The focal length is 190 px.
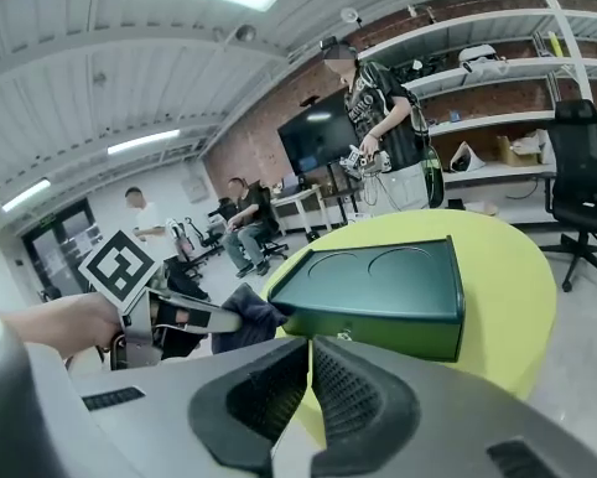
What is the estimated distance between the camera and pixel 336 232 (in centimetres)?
65.8

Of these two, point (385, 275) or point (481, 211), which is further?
point (481, 211)

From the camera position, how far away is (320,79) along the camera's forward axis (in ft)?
7.27

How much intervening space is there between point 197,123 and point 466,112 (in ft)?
14.71

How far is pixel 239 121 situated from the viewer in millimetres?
3538

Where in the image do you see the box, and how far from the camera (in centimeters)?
(385,278), 22.3 centimeters

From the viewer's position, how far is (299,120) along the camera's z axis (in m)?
2.25

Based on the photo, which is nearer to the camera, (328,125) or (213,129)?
(328,125)

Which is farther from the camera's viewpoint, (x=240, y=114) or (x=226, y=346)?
(x=240, y=114)

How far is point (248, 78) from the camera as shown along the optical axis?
2.74 m

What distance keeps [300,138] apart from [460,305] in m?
2.65

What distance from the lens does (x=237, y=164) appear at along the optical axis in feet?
13.58

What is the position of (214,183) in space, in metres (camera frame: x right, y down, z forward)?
(-2.424, -1.597, 5.145)

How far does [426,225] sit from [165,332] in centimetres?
60.8

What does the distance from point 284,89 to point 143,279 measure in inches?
137.35

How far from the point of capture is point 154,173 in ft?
13.90

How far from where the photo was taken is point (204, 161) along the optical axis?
5.02 m

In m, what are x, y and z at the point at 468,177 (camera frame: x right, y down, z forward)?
(1.458, -0.548, 1.228)
